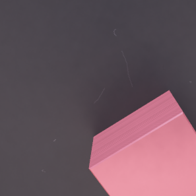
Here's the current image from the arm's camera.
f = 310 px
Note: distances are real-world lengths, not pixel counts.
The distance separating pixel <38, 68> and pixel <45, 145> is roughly 6.1 centimetres.
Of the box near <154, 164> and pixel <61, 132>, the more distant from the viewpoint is pixel <61, 132>.
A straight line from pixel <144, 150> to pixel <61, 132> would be 7.8 centimetres long.
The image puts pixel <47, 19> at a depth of 22.2 centimetres.
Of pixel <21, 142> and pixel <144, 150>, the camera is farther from pixel <21, 142>.
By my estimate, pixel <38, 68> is 23.2 centimetres from the camera.
